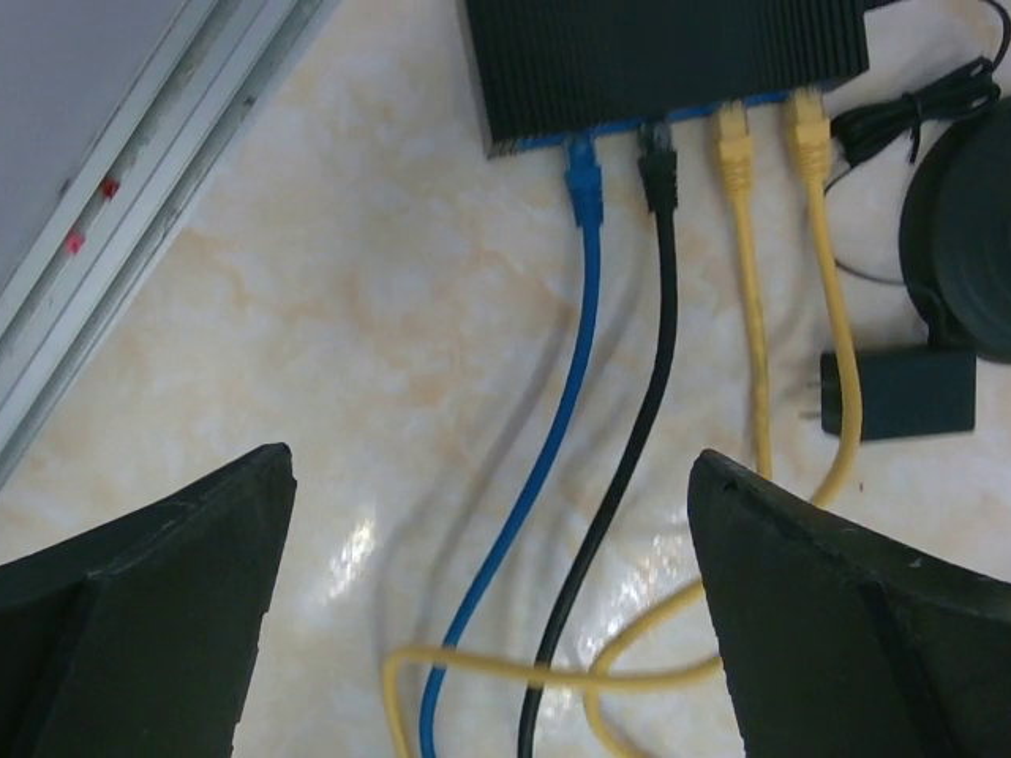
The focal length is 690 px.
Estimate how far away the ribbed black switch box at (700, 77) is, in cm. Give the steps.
Real span: about 13.9 cm
Opposite edges: (474, 77), (852, 77)
Apparent span = 852 - 474 = 378 px
Depth = focal length * real span / apparent span = 690 * 13.9 / 378 = 25.4 cm
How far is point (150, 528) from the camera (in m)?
0.097
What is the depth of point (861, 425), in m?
0.270
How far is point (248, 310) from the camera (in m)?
0.268
